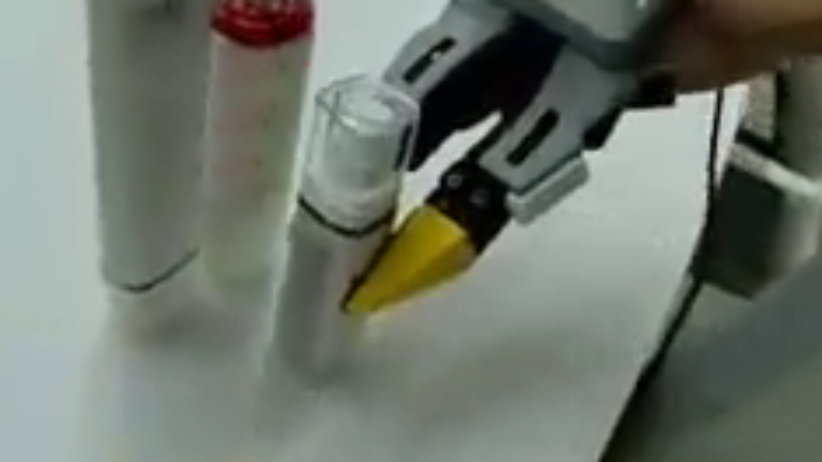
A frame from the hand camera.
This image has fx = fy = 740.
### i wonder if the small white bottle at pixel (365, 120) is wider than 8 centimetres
No

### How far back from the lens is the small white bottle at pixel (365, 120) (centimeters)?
22.8

